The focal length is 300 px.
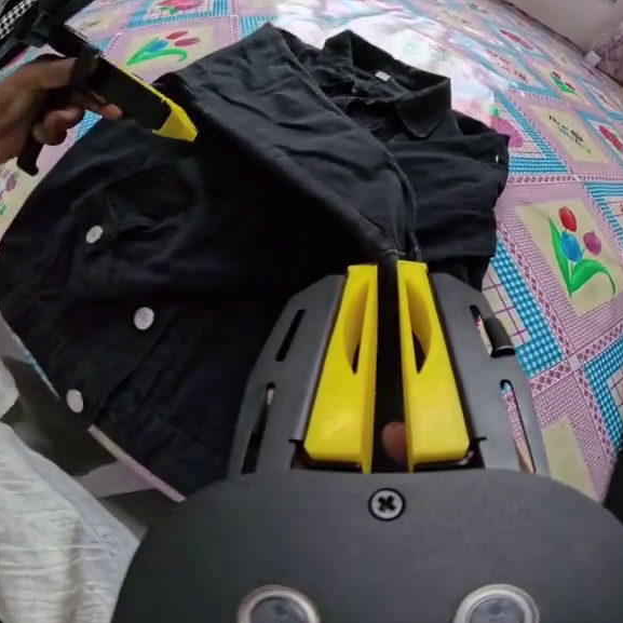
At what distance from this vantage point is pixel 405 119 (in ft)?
1.349

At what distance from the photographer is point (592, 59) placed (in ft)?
2.554

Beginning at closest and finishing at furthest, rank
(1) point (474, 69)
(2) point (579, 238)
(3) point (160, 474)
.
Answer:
(3) point (160, 474) < (2) point (579, 238) < (1) point (474, 69)

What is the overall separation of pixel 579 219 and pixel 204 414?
0.675m

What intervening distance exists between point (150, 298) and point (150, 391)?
0.095 m

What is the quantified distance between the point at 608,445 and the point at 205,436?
1.771 feet

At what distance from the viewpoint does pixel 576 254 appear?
38.0cm

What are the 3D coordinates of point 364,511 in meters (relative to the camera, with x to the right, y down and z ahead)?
(0.007, 0.036, 0.049)

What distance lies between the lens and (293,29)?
52.5 cm

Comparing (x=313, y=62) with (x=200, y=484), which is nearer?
(x=200, y=484)

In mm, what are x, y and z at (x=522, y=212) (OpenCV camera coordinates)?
(344, -163, 403)

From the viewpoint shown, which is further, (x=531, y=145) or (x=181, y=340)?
(x=531, y=145)

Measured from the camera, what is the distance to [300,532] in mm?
48

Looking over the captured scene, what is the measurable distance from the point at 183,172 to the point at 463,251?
0.353m

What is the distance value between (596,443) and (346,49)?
0.797 metres

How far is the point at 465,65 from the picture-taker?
546mm

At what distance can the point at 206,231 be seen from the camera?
326 millimetres

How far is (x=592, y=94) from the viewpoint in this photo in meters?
0.640

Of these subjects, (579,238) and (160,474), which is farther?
(579,238)

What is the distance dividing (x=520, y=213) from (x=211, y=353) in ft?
1.636

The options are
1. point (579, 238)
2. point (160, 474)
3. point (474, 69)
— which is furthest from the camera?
point (474, 69)

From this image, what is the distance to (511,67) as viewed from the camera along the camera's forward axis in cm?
58.3

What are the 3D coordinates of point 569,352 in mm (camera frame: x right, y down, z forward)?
(363, 72, 330)
